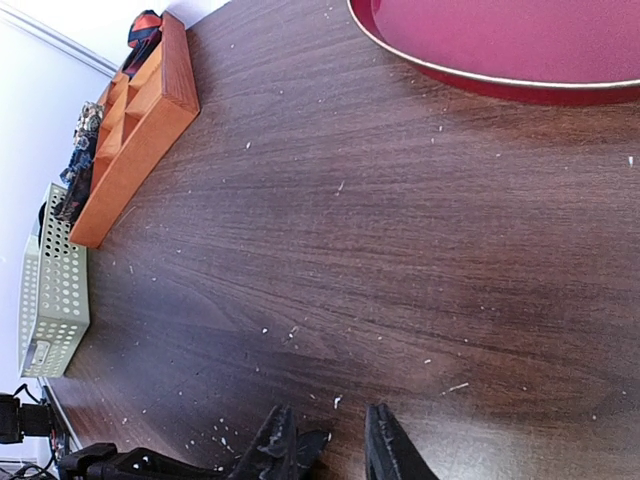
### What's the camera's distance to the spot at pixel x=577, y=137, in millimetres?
~133 millimetres

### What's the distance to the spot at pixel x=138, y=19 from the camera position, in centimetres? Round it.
~42 centimetres

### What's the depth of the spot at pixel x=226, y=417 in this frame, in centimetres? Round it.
~21 centimetres

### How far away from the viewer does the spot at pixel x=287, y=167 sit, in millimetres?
~238 millimetres

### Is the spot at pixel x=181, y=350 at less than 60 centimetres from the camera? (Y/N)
Y

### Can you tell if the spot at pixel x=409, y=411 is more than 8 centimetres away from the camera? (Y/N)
Y

